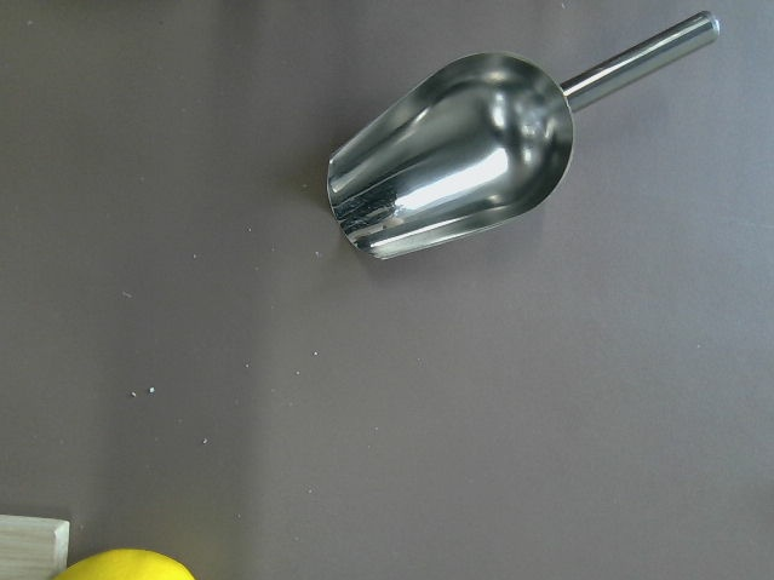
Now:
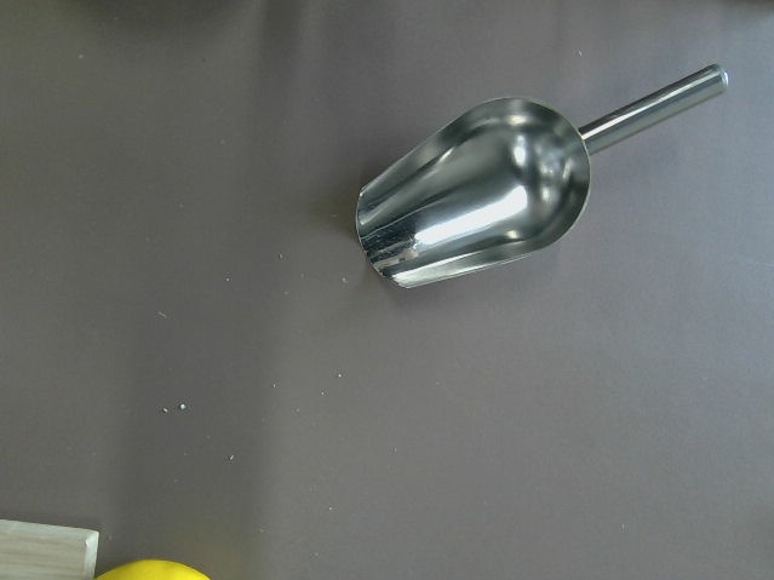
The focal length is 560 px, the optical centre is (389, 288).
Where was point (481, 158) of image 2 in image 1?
[458, 118]
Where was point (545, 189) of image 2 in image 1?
[527, 150]
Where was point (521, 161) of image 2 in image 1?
[501, 122]
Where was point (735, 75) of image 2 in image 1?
[727, 25]
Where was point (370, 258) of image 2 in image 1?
[343, 229]
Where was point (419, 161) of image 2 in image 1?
[393, 123]
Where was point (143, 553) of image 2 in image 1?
[115, 543]
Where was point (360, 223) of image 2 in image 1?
[332, 191]
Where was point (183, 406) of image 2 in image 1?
[152, 389]
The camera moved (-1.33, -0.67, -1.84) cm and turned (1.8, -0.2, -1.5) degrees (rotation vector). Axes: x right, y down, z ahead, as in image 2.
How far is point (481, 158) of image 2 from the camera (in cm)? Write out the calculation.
In image 1: (458, 118)
Lens distortion: small
Without the rotation = (458, 118) rotated by (-1.8, 0.2, 1.5) degrees = (464, 139)
Disparity in y = 139 - 158 = -19 px
Pixels from centre = 139 - 288 = -149 px
Depth = (focal length · move down - pixels from centre · move ahead) / disparity = (560 · (-0.67) - (-149) · (-1.84)) / (-19) = (-375.2 - 274.16) / (-19) = -649.36 / (-19) = 34.2 cm
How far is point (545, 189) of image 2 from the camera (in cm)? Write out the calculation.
In image 1: (527, 150)
Lens distortion: small
Without the rotation = (527, 150) rotated by (-1.8, 0.2, 1.5) degrees = (531, 172)
Disparity in y = 172 - 189 = -17 px
Pixels from centre = 172 - 288 = -116 px
Depth = (focal length · move down - pixels from centre · move ahead) / disparity = (560 · (-0.67) - (-116) · (-1.84)) / (-17) = (-375.2 - 213.44) / (-17) = -588.64 / (-17) = 34.6 cm
